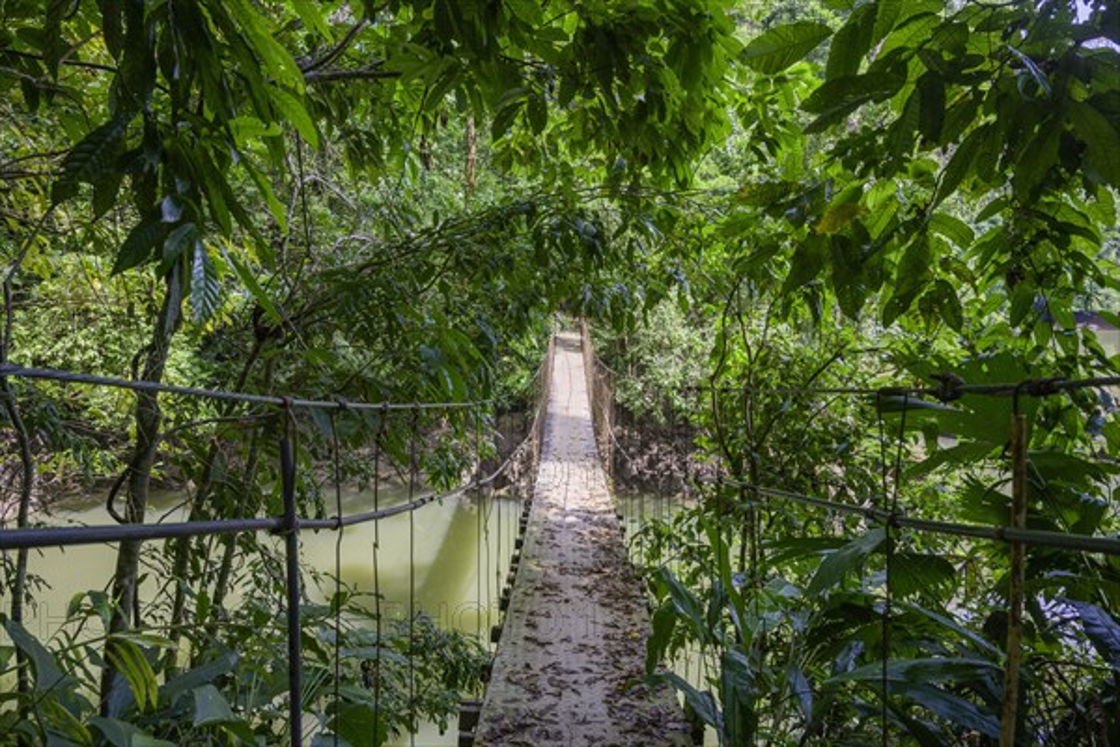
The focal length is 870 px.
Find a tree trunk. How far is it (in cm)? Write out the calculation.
Location: (142, 475)
Opposite edges: (105, 714), (176, 266)
Apparent size = √((176 - 105)² + (714 - 266)²) = 454 px
True size ≈ 205.9 cm
Depth = focal length × true size / apparent size = 870 × 205.9 / 454 = 394.6 cm
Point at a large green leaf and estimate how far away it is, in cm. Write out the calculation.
Location: (924, 671)
Opposite edges: (829, 680), (1001, 669)
Apparent size = √((1001 - 829)² + (680 - 669)²) = 172 px
True size ≈ 47.3 cm
Depth = focal length × true size / apparent size = 870 × 47.3 / 172 = 239.2 cm
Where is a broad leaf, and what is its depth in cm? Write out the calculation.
Location: (848, 96)
Opposite edges: (807, 111), (900, 77)
Apparent size = √((900 - 807)² + (111 - 77)²) = 99 px
True size ≈ 22.6 cm
Depth = focal length × true size / apparent size = 870 × 22.6 / 99 = 198.6 cm
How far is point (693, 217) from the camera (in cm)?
552.3
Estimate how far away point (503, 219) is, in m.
4.781
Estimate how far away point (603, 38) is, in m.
2.523
